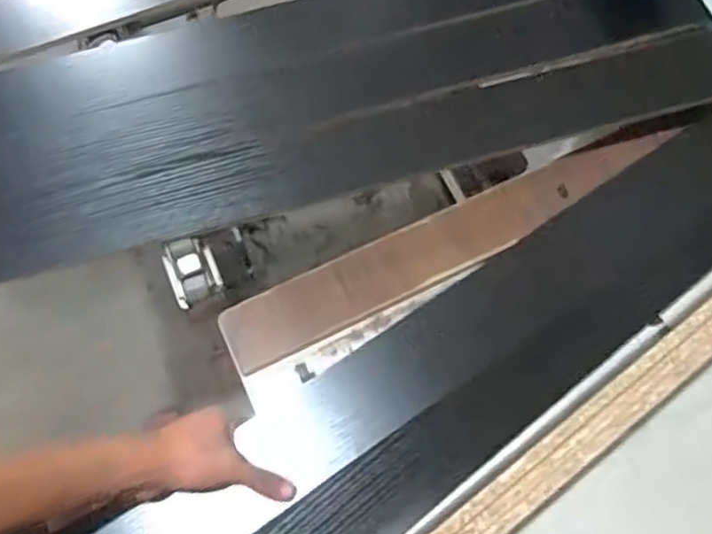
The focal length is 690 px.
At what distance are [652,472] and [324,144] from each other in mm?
459

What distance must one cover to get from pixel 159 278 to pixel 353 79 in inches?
33.69

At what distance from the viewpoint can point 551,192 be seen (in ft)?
2.531

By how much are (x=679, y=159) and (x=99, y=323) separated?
3.875 feet

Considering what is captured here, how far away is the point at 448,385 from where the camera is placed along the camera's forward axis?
2.294 feet

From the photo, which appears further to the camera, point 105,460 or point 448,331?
point 448,331

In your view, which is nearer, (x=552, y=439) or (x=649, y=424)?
(x=552, y=439)

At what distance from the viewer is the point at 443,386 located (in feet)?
2.292

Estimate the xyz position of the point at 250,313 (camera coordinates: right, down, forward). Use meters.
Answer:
(-0.111, 0.047, 0.732)

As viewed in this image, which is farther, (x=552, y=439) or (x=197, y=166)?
(x=197, y=166)

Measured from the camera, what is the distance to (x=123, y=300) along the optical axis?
4.861 ft

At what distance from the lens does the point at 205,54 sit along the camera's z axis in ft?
2.512

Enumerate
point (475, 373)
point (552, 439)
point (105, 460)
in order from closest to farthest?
point (105, 460)
point (552, 439)
point (475, 373)

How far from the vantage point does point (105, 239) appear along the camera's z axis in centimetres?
69.1

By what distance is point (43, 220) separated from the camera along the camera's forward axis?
68.8 centimetres

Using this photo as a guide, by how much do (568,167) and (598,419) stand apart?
0.950 feet

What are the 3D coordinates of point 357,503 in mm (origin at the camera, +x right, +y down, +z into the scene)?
(1, 217, 673)

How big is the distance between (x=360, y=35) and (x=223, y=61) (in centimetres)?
16.0

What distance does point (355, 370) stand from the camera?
2.314 feet

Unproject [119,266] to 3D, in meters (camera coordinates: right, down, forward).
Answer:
(-0.509, -0.004, 1.481)

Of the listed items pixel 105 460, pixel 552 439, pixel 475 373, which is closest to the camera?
pixel 105 460

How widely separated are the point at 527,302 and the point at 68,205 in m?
0.481

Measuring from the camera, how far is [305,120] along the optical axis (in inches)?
29.03
